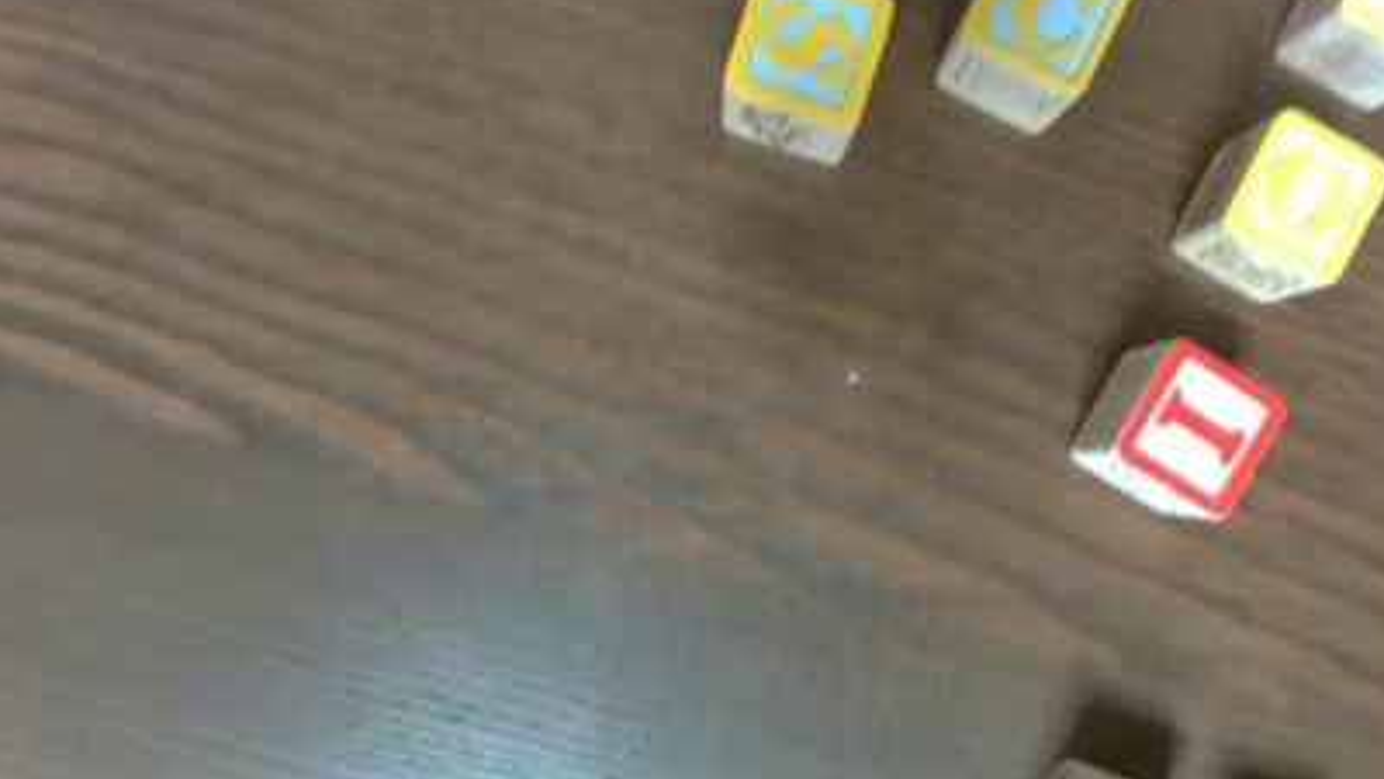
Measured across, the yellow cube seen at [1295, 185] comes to 3.7 cm.
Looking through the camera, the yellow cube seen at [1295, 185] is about 24.4 cm away.
